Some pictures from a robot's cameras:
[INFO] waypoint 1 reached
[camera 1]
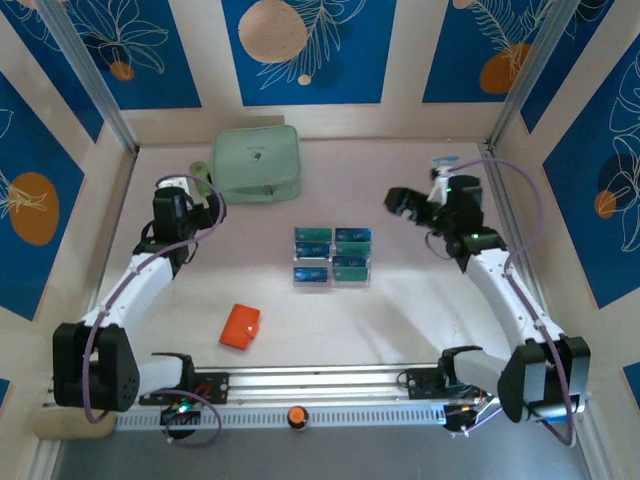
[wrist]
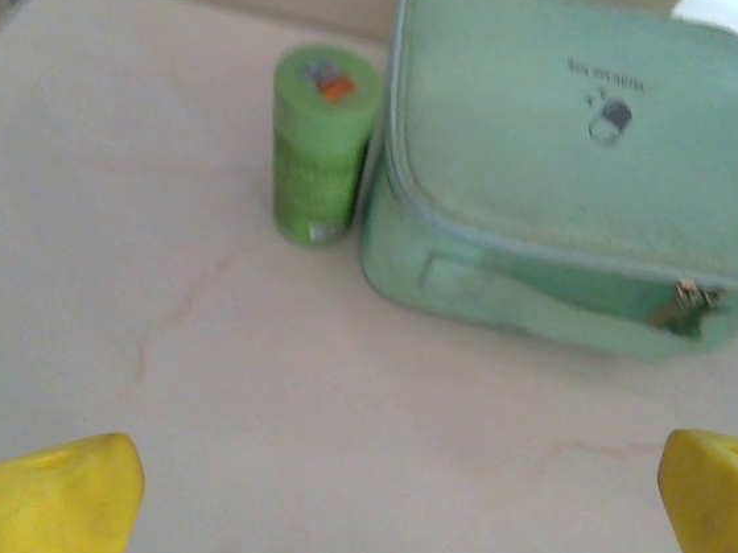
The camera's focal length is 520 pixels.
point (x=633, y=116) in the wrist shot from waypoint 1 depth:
0.29 m.
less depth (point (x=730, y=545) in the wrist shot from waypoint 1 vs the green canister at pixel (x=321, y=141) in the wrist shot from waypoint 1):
Point (x=730, y=545) in the wrist shot from waypoint 1.
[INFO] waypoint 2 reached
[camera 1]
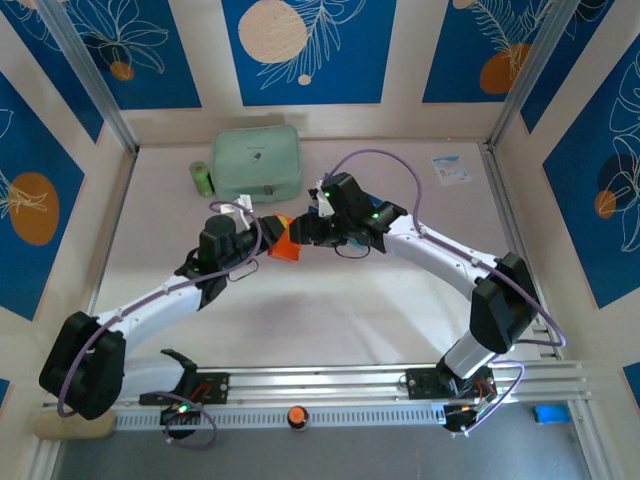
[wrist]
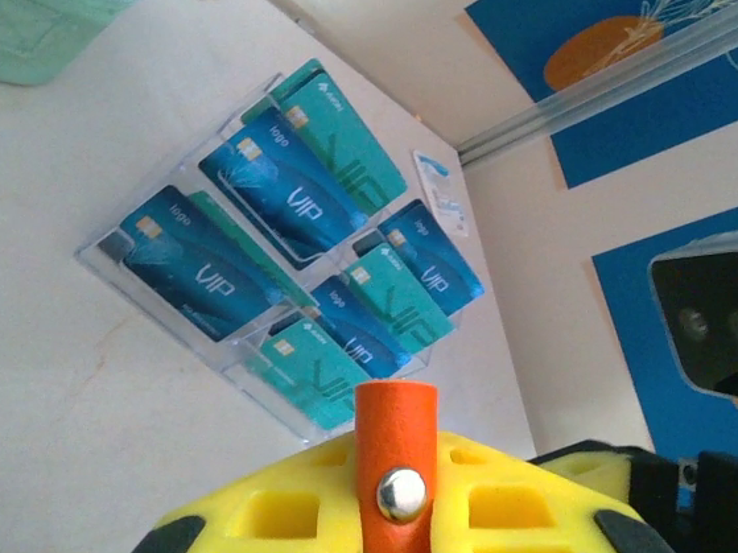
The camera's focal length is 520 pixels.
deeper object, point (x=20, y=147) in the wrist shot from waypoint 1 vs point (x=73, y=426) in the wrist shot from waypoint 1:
Point (x=20, y=147) in the wrist shot from waypoint 1.
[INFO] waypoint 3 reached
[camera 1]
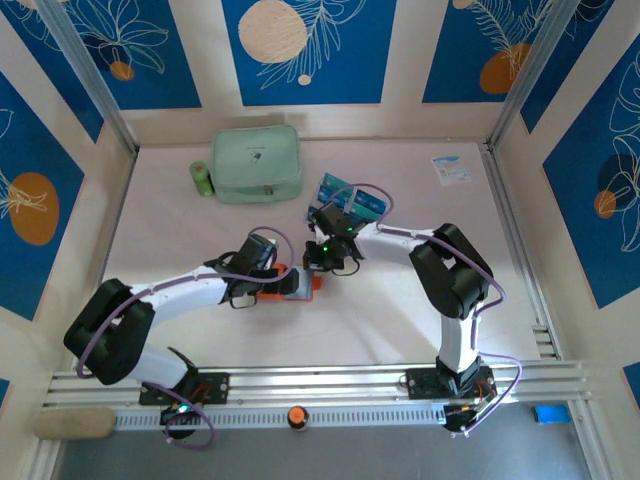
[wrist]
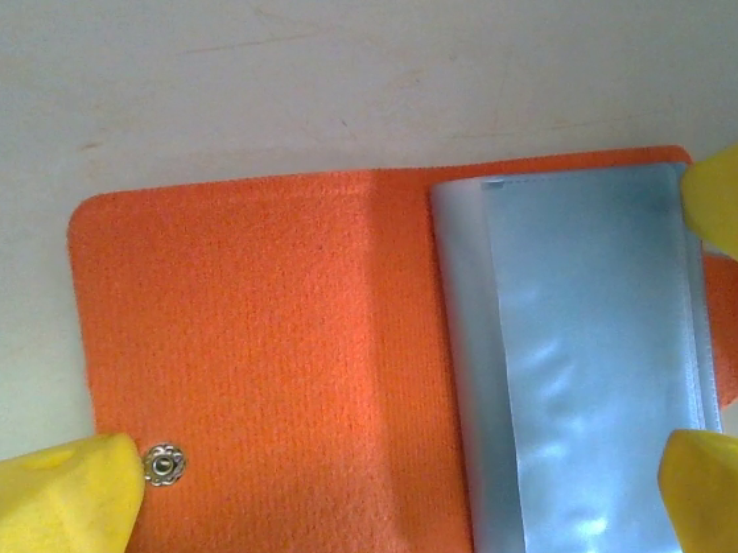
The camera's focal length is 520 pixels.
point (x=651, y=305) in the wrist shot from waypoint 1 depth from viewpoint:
0.25 m.
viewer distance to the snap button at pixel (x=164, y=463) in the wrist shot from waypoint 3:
0.11 m.
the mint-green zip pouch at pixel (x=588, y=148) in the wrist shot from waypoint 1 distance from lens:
0.27 m.
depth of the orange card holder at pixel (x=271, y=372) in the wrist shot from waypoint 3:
0.11 m.
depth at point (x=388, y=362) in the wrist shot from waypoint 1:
0.28 m.
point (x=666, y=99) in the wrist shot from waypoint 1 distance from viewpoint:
0.30 m.
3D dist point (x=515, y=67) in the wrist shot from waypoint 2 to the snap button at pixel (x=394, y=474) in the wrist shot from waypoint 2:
0.73 m.
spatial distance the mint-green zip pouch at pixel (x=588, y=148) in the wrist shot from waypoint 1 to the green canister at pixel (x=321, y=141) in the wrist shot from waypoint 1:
0.14 m.
